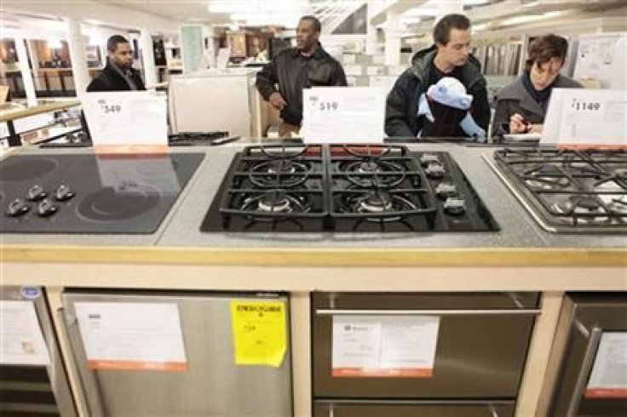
<question>How long is the white paper sign at pixel (132, 336), as best you can tell? Report lengths in m.</question>
<answer>0.3</answer>
<question>Judging by the image, how wide do you think the man in dark jacket at pixel (432, 73) is? Report lengths in m.</question>
<answer>0.5</answer>
<question>Which of the man in dark jacket at pixel (432, 73) and the white paper sign at pixel (132, 336) is at the greater distance from the camera?</question>
<answer>man in dark jacket</answer>
<question>If you measured the stainless steel appliance panel at pixel (458, 351) with a tape, what would you get along its longest side? Report lengths in m.</question>
<answer>0.6</answer>
